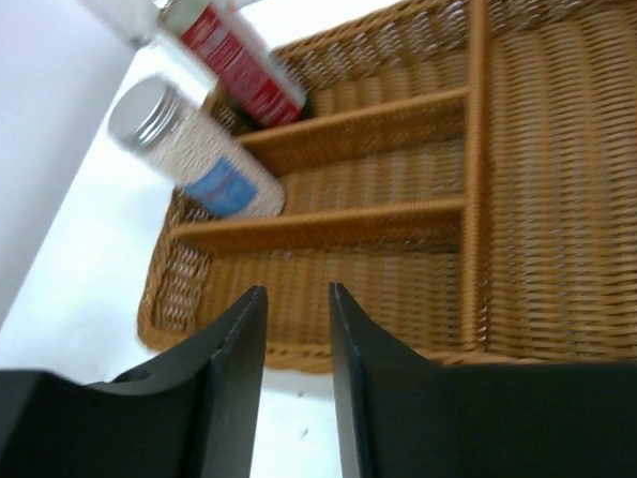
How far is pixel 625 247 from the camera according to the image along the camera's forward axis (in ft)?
0.786

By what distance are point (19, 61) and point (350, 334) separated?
2.641 ft

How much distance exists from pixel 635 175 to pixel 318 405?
0.252 meters

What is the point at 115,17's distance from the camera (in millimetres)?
763

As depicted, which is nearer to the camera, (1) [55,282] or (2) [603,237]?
(2) [603,237]

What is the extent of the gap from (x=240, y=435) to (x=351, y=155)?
29.7 cm

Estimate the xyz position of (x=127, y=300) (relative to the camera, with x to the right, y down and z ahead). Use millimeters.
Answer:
(-214, 69, 467)

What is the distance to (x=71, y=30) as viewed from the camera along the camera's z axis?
0.724 meters

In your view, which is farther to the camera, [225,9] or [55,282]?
[55,282]

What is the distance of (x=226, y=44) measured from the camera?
1.038 feet

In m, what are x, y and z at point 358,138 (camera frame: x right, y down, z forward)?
(0.032, -0.081, 0.342)

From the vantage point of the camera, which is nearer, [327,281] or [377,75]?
[327,281]

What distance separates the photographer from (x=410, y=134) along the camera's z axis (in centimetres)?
32.6

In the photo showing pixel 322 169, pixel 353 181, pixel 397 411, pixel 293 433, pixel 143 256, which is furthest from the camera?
pixel 143 256

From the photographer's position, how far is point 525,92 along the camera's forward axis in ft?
1.017

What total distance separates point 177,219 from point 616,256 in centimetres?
33.0

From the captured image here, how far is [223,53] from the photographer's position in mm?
319

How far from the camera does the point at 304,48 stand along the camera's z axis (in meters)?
0.389

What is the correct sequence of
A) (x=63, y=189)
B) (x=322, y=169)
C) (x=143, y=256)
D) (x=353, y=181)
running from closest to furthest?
(x=353, y=181)
(x=322, y=169)
(x=143, y=256)
(x=63, y=189)

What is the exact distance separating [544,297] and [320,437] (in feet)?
0.570

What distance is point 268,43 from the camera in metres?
0.536

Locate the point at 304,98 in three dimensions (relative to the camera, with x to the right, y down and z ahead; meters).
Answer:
(-0.013, -0.133, 0.396)

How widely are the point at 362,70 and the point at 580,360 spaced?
0.297 metres
